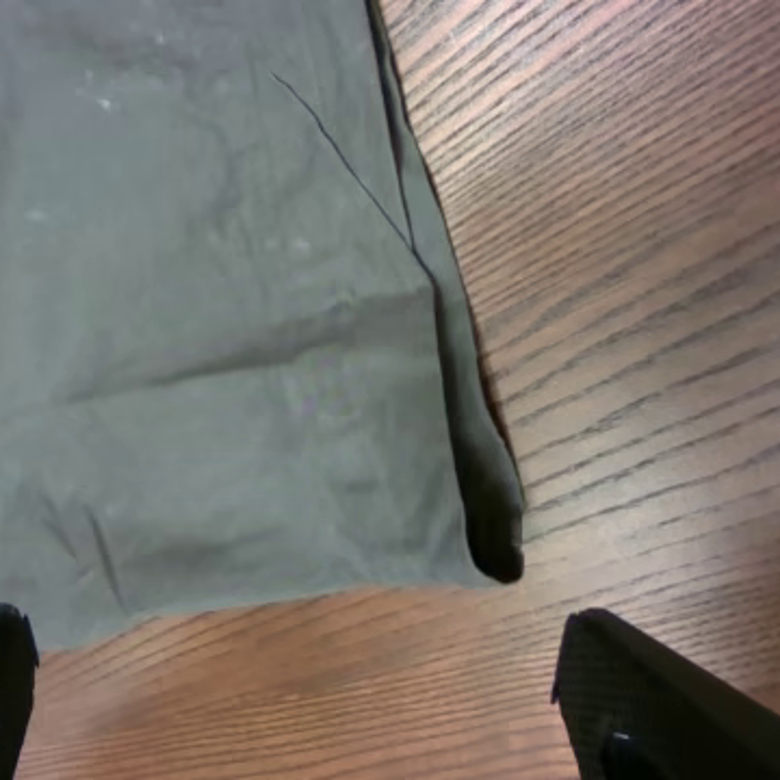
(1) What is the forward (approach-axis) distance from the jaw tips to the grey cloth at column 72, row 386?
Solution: Ignoring sideways offset, the grey cloth at column 72, row 386 is ahead of the fingertips along the gripper's axis by 7.9 inches.
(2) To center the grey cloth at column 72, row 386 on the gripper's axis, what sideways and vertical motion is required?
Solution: To line the gripper up with the grey cloth at column 72, row 386 in its own frame, it should move 3.8 inches left and 2.1 inches down.
